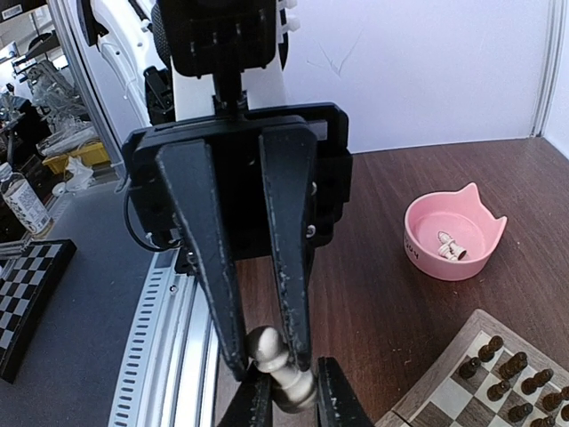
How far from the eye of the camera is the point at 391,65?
51.2 cm

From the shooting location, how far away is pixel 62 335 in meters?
0.332

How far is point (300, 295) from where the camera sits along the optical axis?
3.07 inches

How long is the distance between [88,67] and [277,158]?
0.608 meters

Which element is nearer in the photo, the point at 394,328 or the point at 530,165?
the point at 394,328

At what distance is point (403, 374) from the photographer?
0.258 metres

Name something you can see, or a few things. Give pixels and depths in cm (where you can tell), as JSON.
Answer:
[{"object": "pink cat-shaped bowl", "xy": [418, 233]}, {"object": "cream-white pawn", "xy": [269, 347], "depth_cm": 7.5}]

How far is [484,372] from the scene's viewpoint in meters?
0.215

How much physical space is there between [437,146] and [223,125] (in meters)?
0.549

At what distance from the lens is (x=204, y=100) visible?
12.4cm

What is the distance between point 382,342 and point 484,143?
0.488m

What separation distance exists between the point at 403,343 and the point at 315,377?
0.247m

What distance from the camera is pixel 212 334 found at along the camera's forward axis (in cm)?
32.6

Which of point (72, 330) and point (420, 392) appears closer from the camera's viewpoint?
point (420, 392)

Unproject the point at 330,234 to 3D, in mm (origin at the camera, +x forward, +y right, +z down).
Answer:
(152, 21, 12)

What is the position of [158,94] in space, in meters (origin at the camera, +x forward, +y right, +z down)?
(0.220, -0.107, -0.095)

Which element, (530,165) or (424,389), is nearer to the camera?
(424,389)

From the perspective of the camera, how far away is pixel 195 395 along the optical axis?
0.269m
